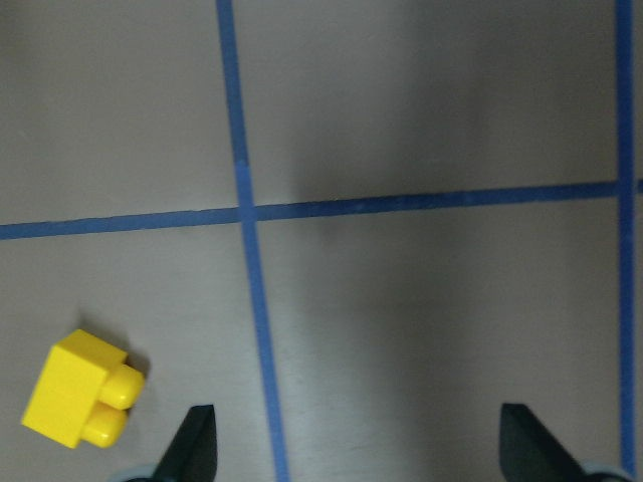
What's the z-distance of the point at (x=129, y=150) from the camera, in mm? Roughly is fine. Answer: 292 mm
Which one is closer to the lens, the point at (x=243, y=433) or the point at (x=398, y=190), in this image? Answer: the point at (x=398, y=190)
Compute the depth of the point at (x=508, y=242) in camera coordinates. Report lengths in mm. Roughly is fine. Answer: 300 mm
What is the distance between the point at (x=243, y=433) and the point at (x=372, y=365), measured point to point, in mm? Roughly is fine. Answer: 106 mm
What's the spatial distance between the point at (x=398, y=190) and the point at (x=55, y=184), in mm? Roughly is fine. Answer: 217 mm
What distance separates the point at (x=167, y=403) from the camera, in mm? Roughly is fine. Answer: 333 mm
